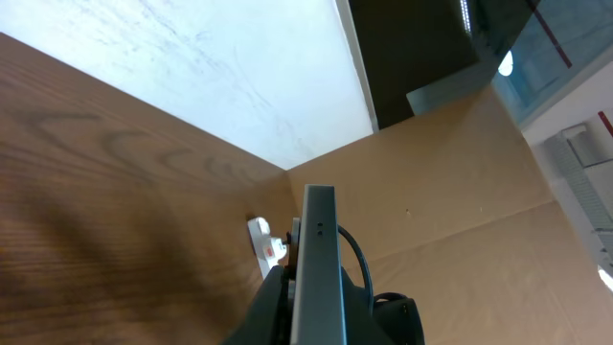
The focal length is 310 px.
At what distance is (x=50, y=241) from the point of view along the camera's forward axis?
0.307 metres

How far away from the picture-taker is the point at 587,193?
9.215 ft

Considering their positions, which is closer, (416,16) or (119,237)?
(119,237)

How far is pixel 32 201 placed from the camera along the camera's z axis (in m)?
0.306

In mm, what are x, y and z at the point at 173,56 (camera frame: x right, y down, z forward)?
(-201, -174, 459)

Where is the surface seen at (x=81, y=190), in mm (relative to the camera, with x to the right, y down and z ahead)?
(-268, 20, 362)

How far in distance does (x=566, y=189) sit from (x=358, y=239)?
9.821 feet

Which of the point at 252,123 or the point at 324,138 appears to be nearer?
the point at 252,123

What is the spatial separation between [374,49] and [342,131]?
0.329 metres

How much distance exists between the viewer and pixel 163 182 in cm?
50.7

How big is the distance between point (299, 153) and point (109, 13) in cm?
73.2

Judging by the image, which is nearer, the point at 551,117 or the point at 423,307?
the point at 423,307

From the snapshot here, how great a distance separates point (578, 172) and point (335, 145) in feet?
9.585

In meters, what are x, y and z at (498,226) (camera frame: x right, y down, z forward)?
(0.567, 0.161, 0.926)

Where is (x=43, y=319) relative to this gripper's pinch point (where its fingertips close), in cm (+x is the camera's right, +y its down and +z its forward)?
(-23.9, 9.9, 18.3)

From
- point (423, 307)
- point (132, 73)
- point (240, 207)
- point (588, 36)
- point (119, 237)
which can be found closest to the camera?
point (119, 237)

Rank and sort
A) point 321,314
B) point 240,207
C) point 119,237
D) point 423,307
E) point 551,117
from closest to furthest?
point 321,314 → point 119,237 → point 240,207 → point 423,307 → point 551,117

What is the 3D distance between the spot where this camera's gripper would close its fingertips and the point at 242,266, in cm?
58.7

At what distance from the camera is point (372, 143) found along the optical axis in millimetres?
1094

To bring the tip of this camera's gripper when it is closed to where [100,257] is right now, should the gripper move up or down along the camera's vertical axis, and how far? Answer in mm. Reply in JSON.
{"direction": "down", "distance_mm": 62}

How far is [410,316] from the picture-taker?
27.8 cm

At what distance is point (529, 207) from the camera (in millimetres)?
906

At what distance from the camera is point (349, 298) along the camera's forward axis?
7.2 cm

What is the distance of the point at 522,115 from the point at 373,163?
1.944 m

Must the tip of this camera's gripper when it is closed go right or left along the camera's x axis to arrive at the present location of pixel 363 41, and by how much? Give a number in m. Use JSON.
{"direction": "right", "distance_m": 0.113}

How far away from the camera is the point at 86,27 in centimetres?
36.9

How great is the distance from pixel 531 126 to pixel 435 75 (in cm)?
191.8
